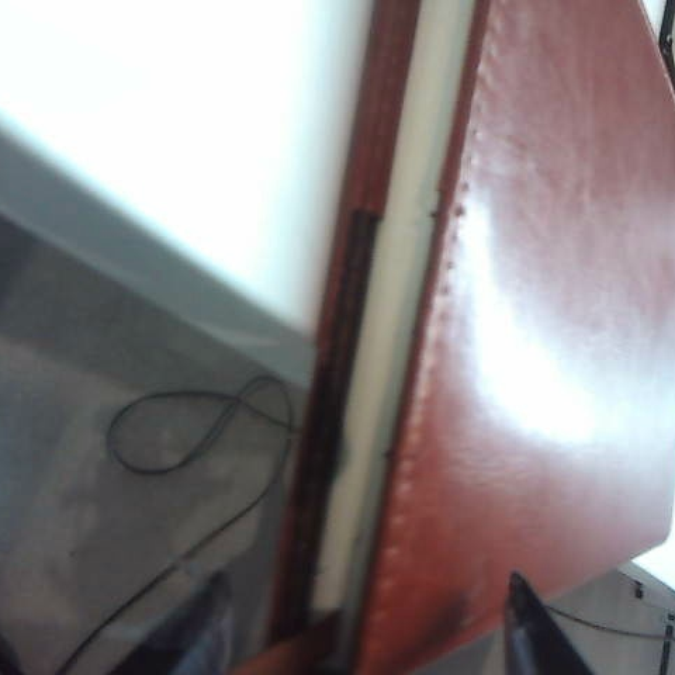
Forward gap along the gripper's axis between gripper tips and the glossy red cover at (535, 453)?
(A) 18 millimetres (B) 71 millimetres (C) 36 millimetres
C

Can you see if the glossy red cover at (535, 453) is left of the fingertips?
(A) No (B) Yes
A

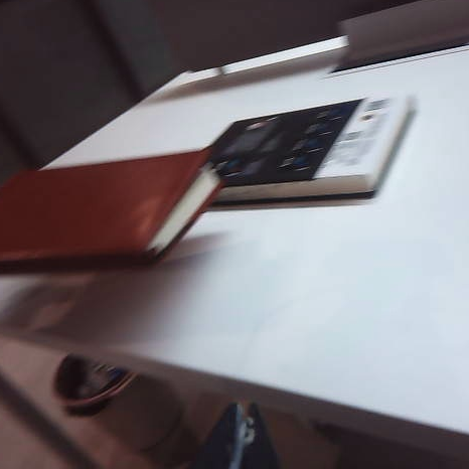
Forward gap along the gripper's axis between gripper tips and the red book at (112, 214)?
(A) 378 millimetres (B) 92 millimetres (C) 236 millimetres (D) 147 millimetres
C

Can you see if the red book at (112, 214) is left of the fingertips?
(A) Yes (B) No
A

